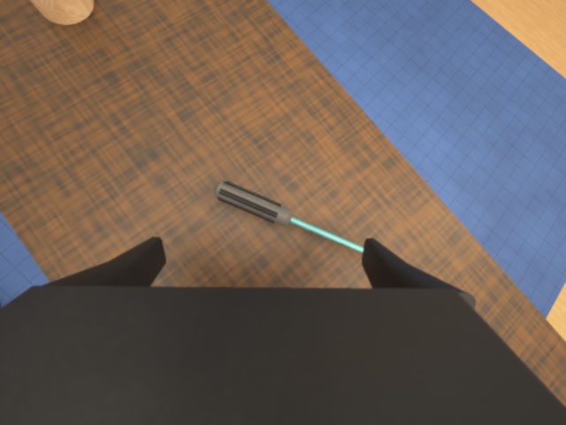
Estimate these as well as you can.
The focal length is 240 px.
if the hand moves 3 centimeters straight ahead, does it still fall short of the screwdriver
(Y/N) Y
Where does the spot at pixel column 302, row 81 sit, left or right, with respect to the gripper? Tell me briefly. I'd say right.
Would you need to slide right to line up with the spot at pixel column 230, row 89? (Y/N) N
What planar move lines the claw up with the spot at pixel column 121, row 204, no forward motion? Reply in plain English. Needs 10.3 centimeters to the left and 0.1 centimeters up to point at the spot at pixel column 121, row 204.
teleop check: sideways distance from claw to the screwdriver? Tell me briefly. Roughly 0.2 centimeters to the right for the screwdriver.
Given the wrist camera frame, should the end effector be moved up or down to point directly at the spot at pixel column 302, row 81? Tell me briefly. Should be up.
